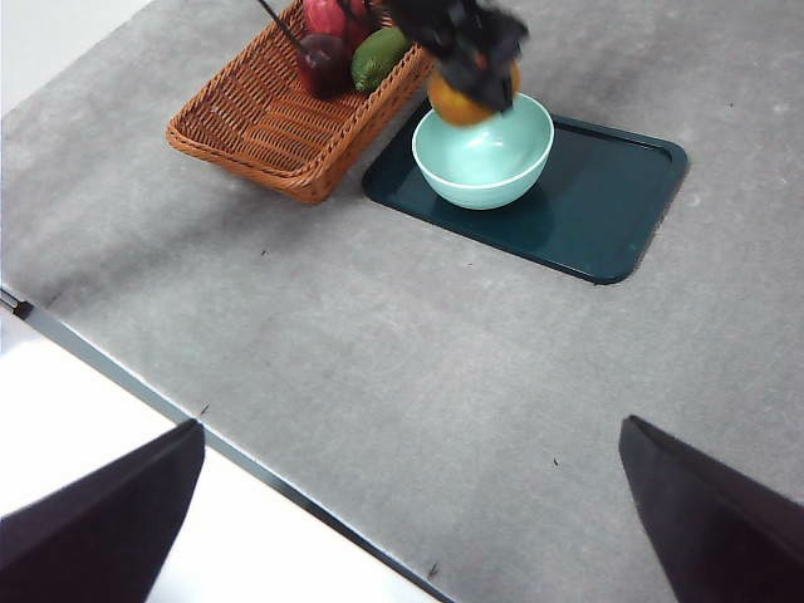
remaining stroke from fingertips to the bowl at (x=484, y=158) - 17.4in.
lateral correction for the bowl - Right.
